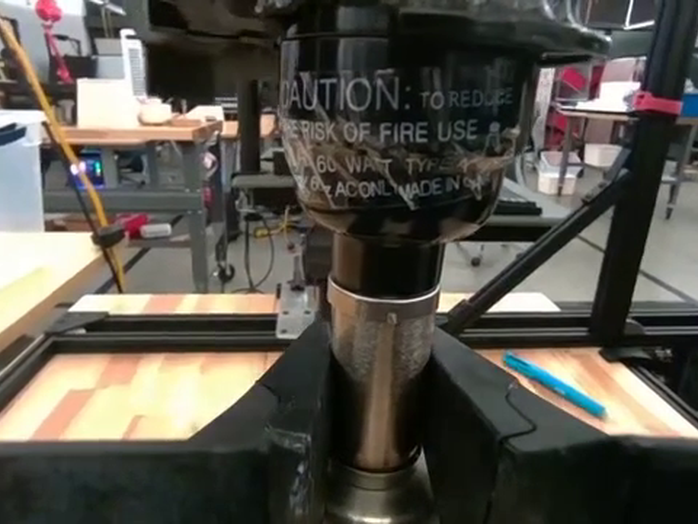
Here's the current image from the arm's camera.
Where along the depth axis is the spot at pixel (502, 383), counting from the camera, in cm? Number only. 7.6
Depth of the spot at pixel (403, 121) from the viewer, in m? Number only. 0.068
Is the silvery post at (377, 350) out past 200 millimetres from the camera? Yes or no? no
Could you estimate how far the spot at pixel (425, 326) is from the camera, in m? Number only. 0.085
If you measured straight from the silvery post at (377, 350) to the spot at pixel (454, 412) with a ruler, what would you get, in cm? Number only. 1.6
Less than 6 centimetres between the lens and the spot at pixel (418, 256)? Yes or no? no
